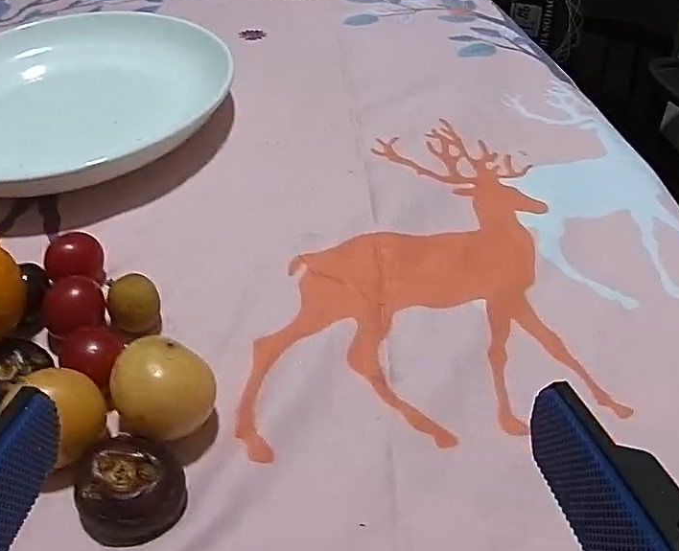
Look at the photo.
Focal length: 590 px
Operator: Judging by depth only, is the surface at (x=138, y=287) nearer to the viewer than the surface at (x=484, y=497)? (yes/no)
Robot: no
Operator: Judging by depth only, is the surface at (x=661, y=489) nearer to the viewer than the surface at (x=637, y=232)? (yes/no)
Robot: yes
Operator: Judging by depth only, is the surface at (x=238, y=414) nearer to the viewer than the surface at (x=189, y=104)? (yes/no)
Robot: yes
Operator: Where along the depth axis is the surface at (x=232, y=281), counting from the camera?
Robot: 11.5 inches
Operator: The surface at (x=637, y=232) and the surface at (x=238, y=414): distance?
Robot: 10.1 inches
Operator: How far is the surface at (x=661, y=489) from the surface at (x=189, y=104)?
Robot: 15.2 inches
